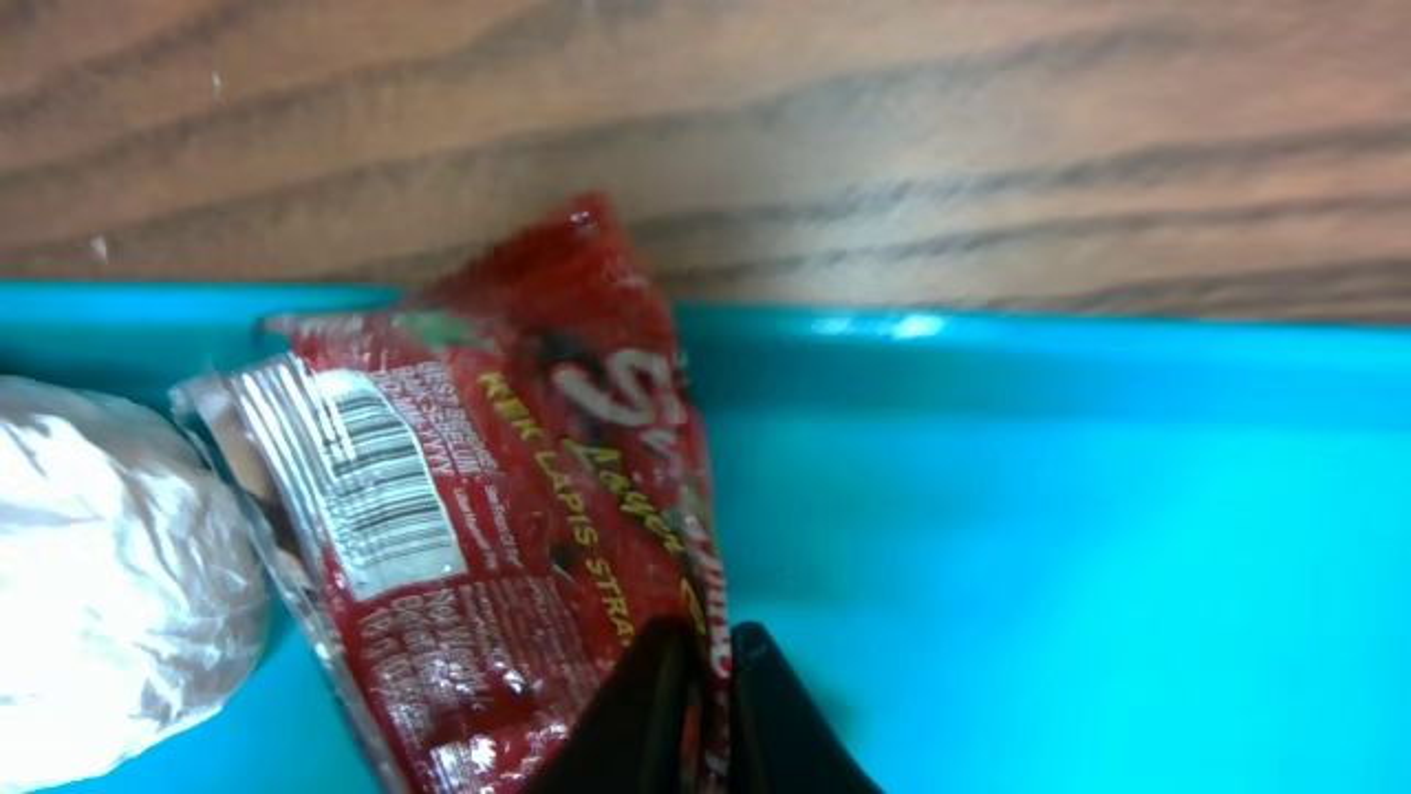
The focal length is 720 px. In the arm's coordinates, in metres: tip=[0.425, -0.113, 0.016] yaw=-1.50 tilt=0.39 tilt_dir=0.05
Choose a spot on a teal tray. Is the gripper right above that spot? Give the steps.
Teal tray: at (1065, 514)
Where the gripper would land: (700, 652)
Offset right in the picture ≈ 0.059 m
Offset up in the picture ≈ 0.015 m
Picture right, in the arm's axes = (cos(yaw), sin(yaw)) = (cos(-1.50), sin(-1.50)) = (0.071, -0.997)
Picture up, in the arm's axes = (-sin(yaw), cos(yaw)) = (0.997, 0.071)
Move = offset right * picture right + offset up * picture up = 0.059 * (0.071, -0.997) + 0.015 * (0.997, 0.071) = (0.019, -0.058) m
Target = tip + move = (0.425, -0.113) + (0.019, -0.058) = (0.444, -0.171) m
Length of the move = sqrt(0.019^2 + (-0.058)^2) = 0.061 m
Lined up (within 0.02 m)? 0.061 >= 0.02, so no
